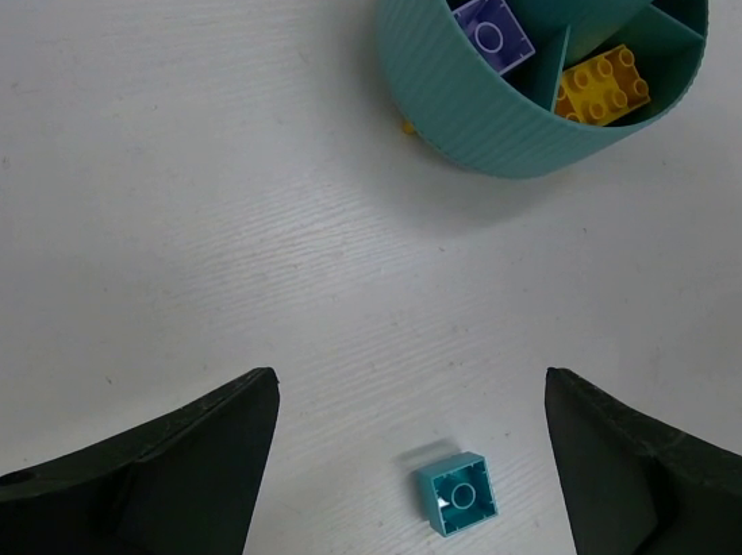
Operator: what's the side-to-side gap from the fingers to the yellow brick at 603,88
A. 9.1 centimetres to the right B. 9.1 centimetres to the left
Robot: A. 9.1 centimetres to the right
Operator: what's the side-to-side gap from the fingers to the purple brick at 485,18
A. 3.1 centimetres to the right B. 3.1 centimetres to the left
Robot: A. 3.1 centimetres to the right
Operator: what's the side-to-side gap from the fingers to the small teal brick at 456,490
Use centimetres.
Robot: 2.0 centimetres to the right
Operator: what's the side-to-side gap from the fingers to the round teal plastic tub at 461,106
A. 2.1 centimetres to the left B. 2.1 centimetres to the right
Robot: B. 2.1 centimetres to the right
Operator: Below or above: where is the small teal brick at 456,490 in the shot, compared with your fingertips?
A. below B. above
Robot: A. below
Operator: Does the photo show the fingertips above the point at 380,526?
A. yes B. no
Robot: A. yes
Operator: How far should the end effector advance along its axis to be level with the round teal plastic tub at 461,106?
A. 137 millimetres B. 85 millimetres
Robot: A. 137 millimetres
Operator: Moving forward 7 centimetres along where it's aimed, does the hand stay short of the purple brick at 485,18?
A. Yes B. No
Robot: A. Yes
